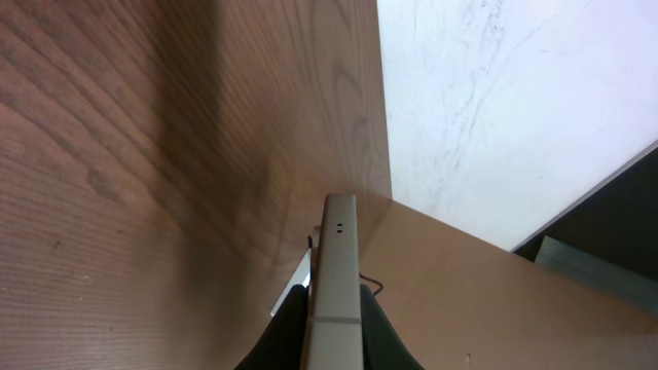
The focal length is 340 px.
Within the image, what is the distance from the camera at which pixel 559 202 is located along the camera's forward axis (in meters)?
0.589

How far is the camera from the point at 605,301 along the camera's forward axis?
0.800 m

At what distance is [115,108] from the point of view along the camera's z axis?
0.642 feet

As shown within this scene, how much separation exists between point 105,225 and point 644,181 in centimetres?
66.3

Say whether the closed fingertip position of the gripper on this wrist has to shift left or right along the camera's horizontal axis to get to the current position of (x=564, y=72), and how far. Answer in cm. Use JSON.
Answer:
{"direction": "right", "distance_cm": 26.1}

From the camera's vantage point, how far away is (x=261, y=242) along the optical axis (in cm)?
43.0

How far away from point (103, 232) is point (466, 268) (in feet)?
2.873

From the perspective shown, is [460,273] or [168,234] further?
[460,273]

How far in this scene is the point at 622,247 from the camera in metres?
0.706

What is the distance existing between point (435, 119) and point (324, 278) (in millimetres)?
538

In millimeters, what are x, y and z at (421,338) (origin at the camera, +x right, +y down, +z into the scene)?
(229, 394, 855)

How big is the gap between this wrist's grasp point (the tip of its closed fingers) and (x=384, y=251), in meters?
0.903

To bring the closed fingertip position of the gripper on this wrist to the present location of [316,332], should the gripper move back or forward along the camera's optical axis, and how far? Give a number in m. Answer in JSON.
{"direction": "back", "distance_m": 0.028}

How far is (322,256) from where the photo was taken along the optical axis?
0.296 feet

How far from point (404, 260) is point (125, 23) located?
0.884 meters

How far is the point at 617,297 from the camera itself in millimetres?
799

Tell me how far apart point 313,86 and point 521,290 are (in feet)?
2.595

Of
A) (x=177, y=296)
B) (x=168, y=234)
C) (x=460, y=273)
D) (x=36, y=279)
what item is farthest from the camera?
(x=460, y=273)

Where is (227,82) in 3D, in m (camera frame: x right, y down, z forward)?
(-0.082, -0.081, 0.264)

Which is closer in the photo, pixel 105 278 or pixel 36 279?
pixel 36 279

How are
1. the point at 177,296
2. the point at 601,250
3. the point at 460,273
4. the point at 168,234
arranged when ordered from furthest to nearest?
the point at 460,273, the point at 601,250, the point at 177,296, the point at 168,234

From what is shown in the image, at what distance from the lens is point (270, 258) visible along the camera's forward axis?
47.4cm

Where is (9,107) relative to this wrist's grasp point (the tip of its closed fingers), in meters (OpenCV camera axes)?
(-0.149, -0.070, 0.059)

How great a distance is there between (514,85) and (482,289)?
62.4 cm

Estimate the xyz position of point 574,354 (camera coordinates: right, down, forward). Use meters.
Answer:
(0.563, 0.393, 0.768)

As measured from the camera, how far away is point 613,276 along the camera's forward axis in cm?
81.8

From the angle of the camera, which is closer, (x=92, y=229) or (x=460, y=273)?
(x=92, y=229)
